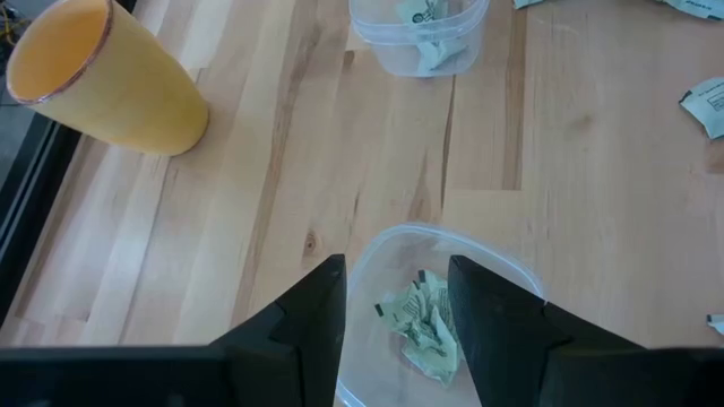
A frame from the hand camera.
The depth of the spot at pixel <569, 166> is 20.6 centimeters.
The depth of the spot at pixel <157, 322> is 26.0 centimeters.
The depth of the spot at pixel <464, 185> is 22.2 centimeters.
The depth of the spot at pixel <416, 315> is 19.5 centimeters.
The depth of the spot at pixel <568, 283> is 18.8 centimeters.
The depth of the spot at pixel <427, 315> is 19.4 centimeters.
